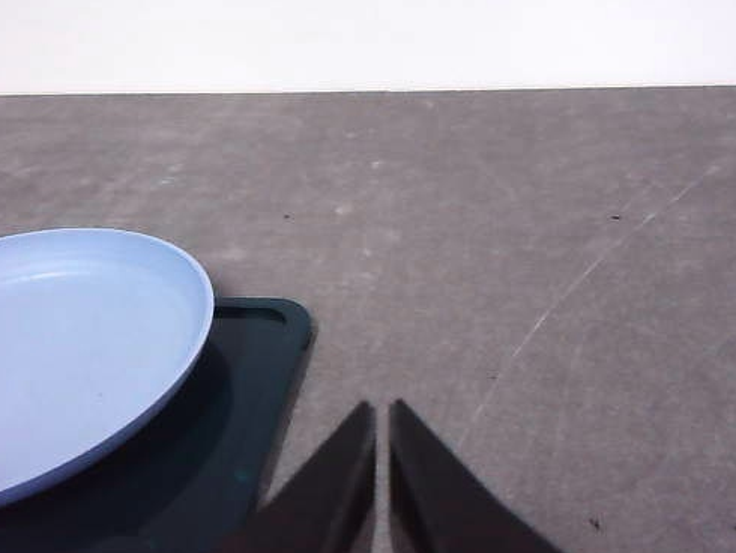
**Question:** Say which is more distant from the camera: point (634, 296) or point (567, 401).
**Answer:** point (634, 296)

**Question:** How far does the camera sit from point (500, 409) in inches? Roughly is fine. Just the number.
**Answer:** 12

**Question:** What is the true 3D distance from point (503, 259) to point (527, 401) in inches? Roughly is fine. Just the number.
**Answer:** 5

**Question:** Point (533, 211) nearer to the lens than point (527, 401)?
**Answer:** No.

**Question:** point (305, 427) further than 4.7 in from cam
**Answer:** Yes.

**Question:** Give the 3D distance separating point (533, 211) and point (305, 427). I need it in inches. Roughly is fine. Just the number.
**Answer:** 9

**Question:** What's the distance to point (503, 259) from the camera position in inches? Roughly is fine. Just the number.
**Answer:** 16

